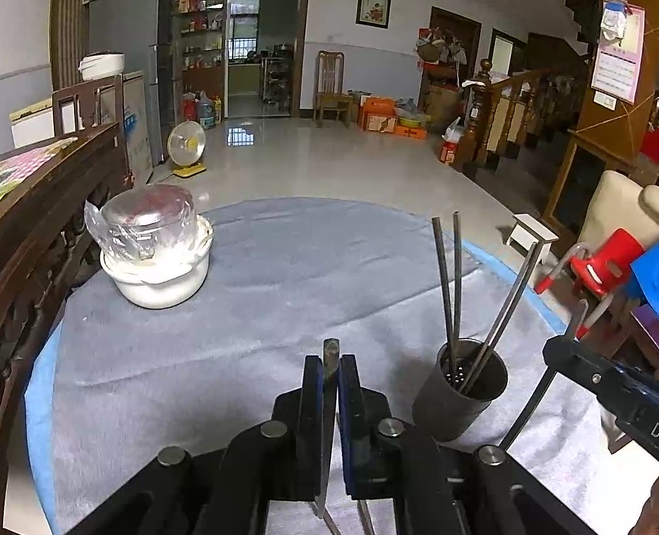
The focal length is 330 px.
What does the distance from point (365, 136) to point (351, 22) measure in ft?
5.861

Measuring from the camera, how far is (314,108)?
13.924ft

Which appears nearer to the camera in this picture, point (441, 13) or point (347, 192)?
point (347, 192)

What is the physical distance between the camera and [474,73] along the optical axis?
14.012ft

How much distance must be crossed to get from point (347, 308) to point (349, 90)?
14.828ft

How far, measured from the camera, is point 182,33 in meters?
3.181

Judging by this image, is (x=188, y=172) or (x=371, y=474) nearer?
(x=371, y=474)

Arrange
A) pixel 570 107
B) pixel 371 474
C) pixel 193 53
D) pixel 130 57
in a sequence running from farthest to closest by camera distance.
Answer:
pixel 193 53 → pixel 570 107 → pixel 130 57 → pixel 371 474

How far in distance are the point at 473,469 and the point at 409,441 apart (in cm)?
1.8

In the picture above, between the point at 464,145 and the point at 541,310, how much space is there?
2993mm

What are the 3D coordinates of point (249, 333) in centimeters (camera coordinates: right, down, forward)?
(-11.0, 9.0, 43.4)

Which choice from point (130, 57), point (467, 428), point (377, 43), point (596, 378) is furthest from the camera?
point (377, 43)

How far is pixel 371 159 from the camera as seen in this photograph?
3.066 m

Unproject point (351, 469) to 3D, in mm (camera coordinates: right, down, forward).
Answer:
(5, 48, 67)

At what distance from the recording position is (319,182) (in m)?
2.456

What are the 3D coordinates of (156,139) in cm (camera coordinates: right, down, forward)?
(-144.3, -109.8, 233.2)

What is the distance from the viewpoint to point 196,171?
2.423 meters

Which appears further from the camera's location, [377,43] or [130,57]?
[377,43]

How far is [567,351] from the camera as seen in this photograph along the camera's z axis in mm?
139

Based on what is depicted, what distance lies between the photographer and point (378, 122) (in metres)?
3.963

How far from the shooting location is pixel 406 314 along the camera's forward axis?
0.494m

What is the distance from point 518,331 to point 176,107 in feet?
11.913

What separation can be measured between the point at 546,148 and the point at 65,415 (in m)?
3.750
